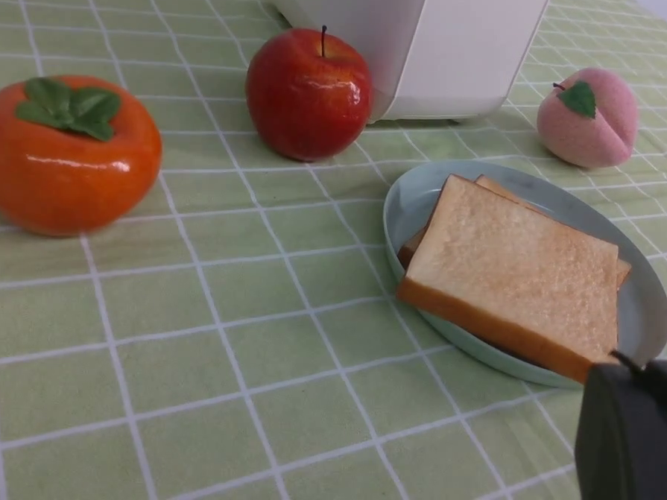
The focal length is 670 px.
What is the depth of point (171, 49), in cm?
48.8
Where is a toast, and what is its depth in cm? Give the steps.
Position in the image: (509, 273)
Edges: (424, 236), (616, 323)
Apparent size = √((616 − 424)² + (323 − 236)²) = 211 px
Actual size ≈ 11.1 cm
Depth = focal length × actual size ÷ apparent size = 670 × 11.1 ÷ 211 = 35.2 cm
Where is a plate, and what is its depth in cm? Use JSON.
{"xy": [413, 193], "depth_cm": 43.5}
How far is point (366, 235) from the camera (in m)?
0.400
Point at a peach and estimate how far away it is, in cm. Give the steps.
Position in the image: (586, 111)
Edges: (537, 118), (637, 118)
Apparent size = 637 − 537 = 100 px
Actual size ≈ 7.5 cm
Depth = focal length × actual size ÷ apparent size = 670 × 7.5 ÷ 100 = 50.2 cm
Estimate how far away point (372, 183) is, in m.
0.444
